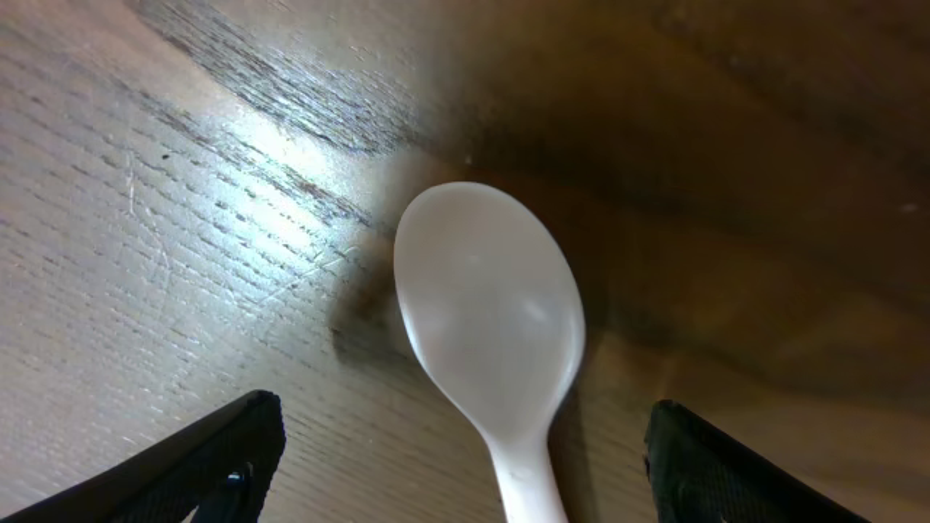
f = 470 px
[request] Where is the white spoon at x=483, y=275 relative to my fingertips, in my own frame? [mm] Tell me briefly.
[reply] Should be 4 mm right, 34 mm up and 3 mm forward.
